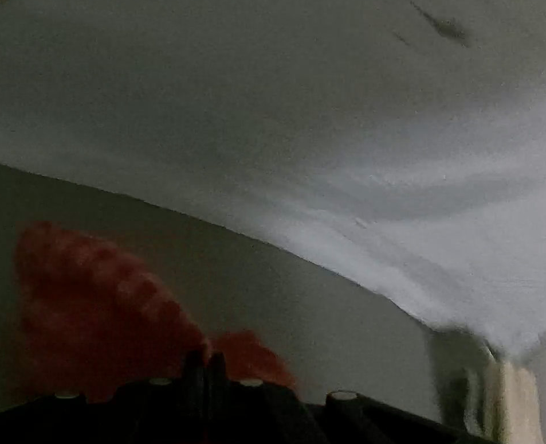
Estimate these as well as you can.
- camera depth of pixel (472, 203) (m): 0.439
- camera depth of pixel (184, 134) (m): 0.357
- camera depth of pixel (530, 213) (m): 0.454
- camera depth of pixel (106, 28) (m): 0.270
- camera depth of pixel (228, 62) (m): 0.309
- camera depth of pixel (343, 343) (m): 0.472
